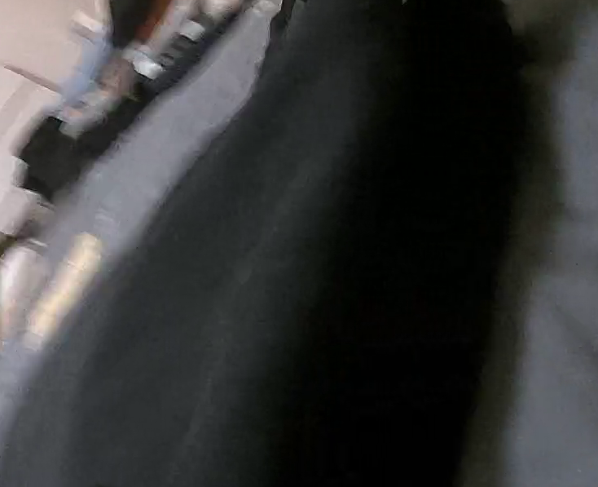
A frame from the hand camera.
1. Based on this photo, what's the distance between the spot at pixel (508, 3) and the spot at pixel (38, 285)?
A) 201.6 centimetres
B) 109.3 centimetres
B)
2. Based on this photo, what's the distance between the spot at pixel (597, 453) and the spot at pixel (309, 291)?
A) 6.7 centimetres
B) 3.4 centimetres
A)
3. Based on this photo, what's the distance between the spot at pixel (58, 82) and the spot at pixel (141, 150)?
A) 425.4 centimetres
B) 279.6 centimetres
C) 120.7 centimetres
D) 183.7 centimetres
C)
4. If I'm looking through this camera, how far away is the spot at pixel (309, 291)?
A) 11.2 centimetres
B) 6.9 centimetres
A)
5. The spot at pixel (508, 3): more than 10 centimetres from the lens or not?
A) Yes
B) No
A)
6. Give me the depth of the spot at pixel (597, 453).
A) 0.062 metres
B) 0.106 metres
B)
